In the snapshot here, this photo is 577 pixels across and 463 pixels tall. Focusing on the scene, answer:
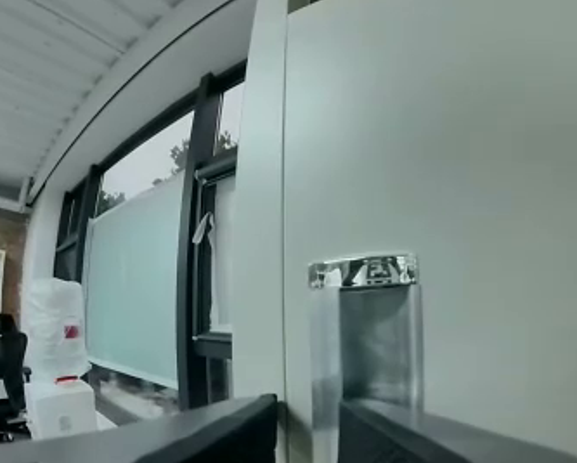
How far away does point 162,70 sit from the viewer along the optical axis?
1518 mm

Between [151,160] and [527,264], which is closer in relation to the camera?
[527,264]

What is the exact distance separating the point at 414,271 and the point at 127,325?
1.973 meters

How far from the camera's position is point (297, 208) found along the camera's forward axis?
4.42 inches

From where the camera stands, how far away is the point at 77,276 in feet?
7.031

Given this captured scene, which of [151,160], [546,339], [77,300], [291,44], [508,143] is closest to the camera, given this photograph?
[546,339]

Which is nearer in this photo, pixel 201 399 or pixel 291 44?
pixel 291 44

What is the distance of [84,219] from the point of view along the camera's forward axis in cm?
228.3

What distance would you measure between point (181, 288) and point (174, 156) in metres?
0.924

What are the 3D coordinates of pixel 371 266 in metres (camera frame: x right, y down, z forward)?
(0.034, 0.014, 0.103)

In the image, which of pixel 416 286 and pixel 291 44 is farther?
pixel 291 44

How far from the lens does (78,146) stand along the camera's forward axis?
2162 millimetres

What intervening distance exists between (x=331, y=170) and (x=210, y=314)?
3.937 feet

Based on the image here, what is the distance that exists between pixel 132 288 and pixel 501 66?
6.392 ft

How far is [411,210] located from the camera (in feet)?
0.335

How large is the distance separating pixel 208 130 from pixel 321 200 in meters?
1.536

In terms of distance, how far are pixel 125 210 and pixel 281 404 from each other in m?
2.199

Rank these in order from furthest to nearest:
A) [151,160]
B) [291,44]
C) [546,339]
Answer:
[151,160] > [291,44] > [546,339]

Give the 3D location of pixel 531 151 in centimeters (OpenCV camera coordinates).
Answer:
(8.1, -3.1, 6.9)

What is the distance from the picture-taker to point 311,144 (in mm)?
121

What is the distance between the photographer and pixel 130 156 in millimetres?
2082

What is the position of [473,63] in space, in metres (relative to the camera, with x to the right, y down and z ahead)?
(0.090, -0.088, 0.105)

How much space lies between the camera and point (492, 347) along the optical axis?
63mm
